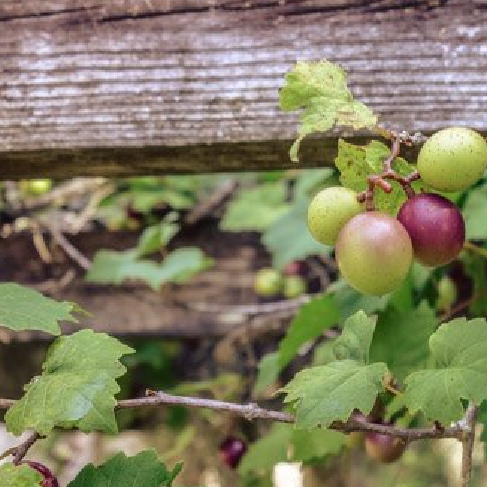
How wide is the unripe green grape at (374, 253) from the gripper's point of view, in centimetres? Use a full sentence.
The unripe green grape at (374, 253) is approximately 2.4 cm in width.
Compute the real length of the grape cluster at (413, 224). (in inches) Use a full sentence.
The maximum extent of the grape cluster at (413, 224) is roughly 2.2 in.
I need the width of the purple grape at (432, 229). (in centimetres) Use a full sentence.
The real width of the purple grape at (432, 229) is roughly 2.2 cm.
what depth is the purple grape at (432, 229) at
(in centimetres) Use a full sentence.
Looking through the camera, the purple grape at (432, 229) is about 30.3 cm away.
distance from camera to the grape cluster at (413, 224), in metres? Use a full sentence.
The grape cluster at (413, 224) has a depth from the camera of 0.303 m.
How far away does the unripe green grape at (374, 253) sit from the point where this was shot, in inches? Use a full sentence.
The unripe green grape at (374, 253) sits 11.2 in from the camera.
